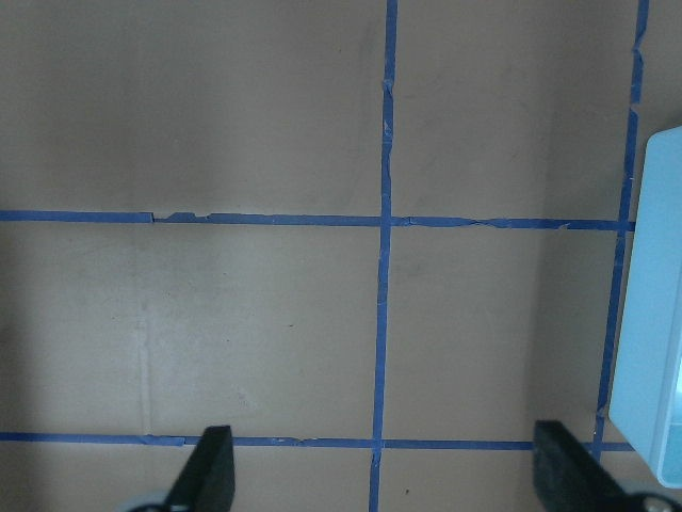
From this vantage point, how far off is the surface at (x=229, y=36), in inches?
~18.3 inches

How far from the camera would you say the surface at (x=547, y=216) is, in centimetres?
~49.4 centimetres

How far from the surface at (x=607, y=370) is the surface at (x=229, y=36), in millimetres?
~508 millimetres

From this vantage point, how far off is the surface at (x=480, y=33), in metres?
~0.465 metres

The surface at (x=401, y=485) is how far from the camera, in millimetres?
~544 millimetres

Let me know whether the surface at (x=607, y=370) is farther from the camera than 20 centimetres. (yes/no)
yes

